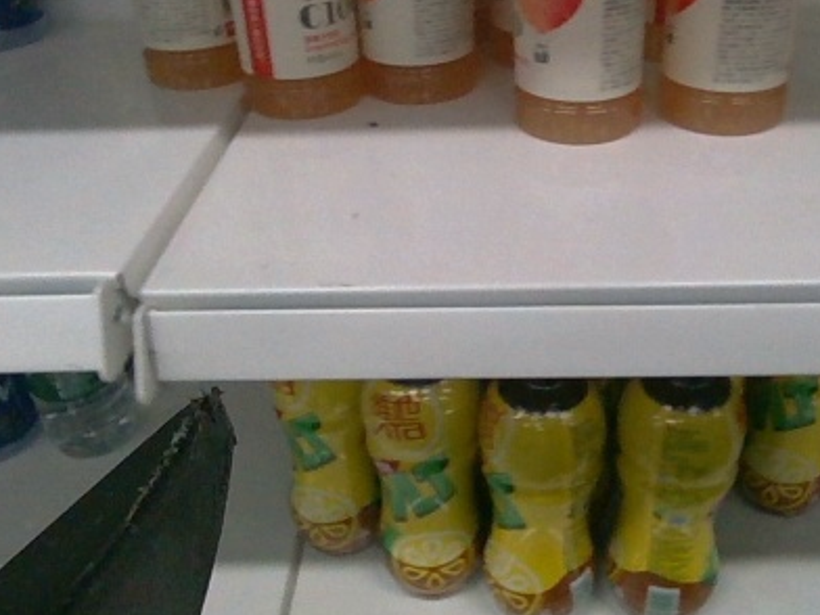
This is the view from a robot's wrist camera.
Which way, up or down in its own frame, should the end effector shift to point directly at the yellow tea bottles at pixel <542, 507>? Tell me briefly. Shift down.
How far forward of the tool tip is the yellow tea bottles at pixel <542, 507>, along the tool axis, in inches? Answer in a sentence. The forward offset of the yellow tea bottles at pixel <542, 507> from the gripper's fingertips along the approach axis is 9.3 in.
